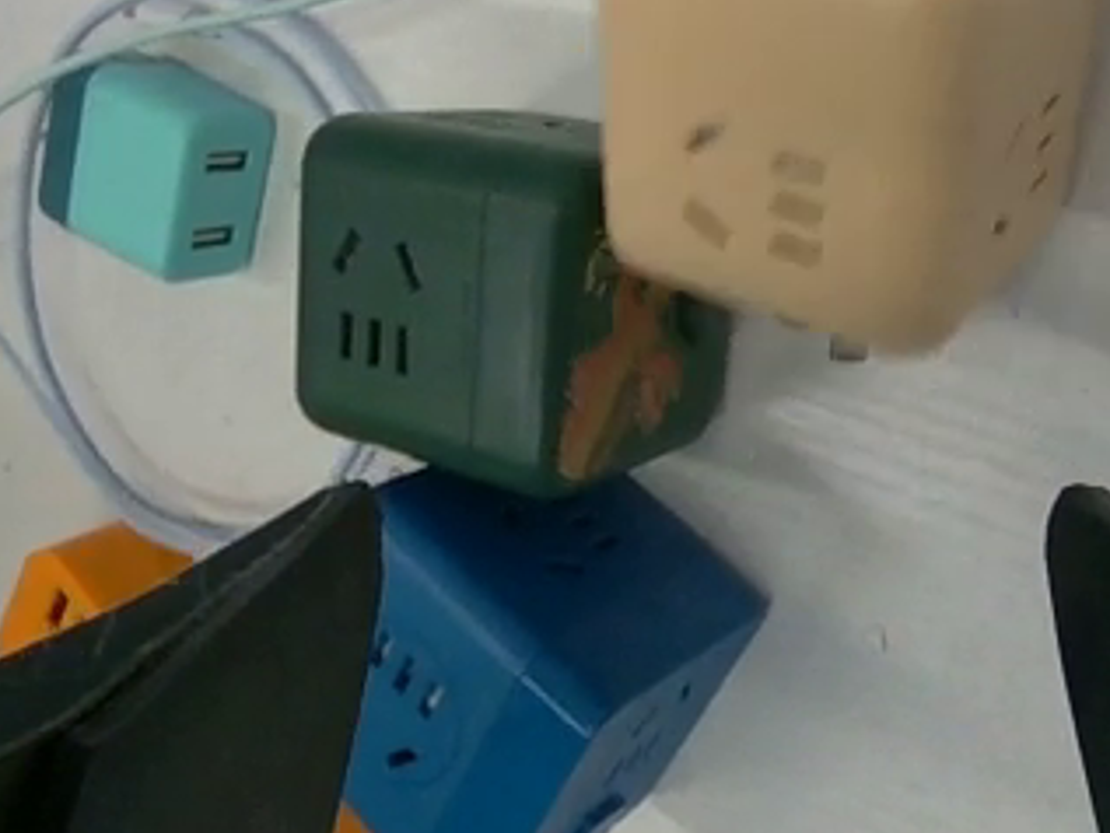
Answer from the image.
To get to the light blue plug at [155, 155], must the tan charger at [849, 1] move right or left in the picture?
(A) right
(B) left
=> B
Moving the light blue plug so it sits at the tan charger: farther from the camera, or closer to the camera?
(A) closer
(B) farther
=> A
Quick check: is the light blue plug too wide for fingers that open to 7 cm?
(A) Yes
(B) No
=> B
